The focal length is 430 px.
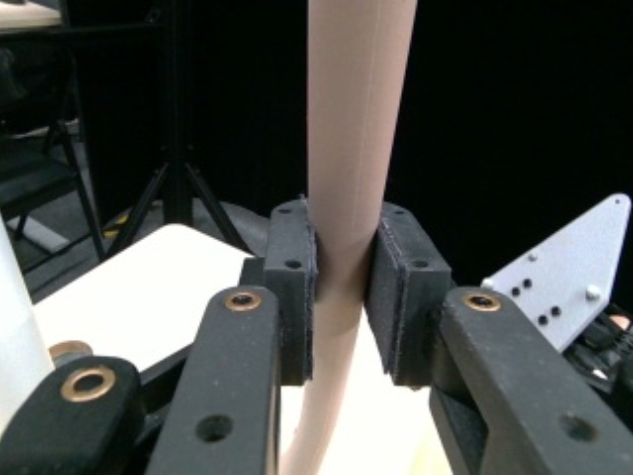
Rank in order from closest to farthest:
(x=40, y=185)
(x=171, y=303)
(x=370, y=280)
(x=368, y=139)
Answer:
(x=368, y=139)
(x=370, y=280)
(x=171, y=303)
(x=40, y=185)

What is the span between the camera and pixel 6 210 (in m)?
0.978

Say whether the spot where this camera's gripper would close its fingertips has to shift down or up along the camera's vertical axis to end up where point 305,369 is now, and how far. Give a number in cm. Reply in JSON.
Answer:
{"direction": "down", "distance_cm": 2.0}

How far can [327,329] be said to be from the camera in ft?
0.366

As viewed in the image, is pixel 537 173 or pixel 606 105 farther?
pixel 537 173

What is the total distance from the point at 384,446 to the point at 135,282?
33.3 centimetres

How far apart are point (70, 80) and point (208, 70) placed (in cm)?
47.0

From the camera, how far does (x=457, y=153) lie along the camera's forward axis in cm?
113.2

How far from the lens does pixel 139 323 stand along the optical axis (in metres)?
0.458

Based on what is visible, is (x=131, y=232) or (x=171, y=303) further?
(x=131, y=232)

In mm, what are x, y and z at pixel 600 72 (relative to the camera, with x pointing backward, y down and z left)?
(-907, -347, -596)

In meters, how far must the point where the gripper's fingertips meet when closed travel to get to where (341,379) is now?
0.037

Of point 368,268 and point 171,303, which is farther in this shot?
point 171,303

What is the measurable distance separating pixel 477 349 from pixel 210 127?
1.548 m

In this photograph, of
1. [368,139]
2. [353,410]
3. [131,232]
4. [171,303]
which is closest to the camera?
[368,139]

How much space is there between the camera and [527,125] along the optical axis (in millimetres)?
1019

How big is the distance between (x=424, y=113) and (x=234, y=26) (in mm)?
629

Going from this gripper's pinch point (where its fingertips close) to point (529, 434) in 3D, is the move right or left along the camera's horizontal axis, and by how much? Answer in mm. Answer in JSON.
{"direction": "right", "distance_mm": 17}

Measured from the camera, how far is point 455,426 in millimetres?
70

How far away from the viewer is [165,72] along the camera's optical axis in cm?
129.4

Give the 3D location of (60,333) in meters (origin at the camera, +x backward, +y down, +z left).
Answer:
(-0.432, 0.098, 0.262)

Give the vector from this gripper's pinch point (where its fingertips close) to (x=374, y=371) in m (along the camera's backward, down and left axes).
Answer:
(-0.343, 0.134, -0.054)

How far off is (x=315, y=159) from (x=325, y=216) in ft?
0.043

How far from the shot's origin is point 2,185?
98.9cm

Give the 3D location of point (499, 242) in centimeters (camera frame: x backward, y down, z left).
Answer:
(-120.1, 1.4, -50.8)

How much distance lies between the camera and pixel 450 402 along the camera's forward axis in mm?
75

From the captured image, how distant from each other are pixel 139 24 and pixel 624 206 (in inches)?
51.65
